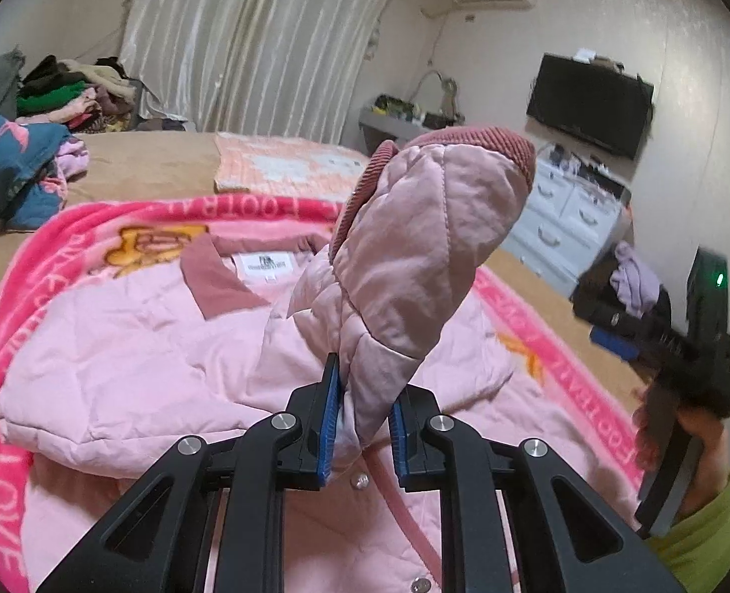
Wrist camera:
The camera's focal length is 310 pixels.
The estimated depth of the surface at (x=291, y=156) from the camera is 1.12 metres.
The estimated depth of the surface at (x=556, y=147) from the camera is 1.42 metres.
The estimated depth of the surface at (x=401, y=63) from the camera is 2.38 metres.
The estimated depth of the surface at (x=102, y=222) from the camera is 0.38 metres.
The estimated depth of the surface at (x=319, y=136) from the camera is 2.55 metres.
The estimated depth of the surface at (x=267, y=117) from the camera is 2.22 metres.
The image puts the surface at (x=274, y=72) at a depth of 1.96 metres.
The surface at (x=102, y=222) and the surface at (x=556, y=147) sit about 2.05 metres from each other.
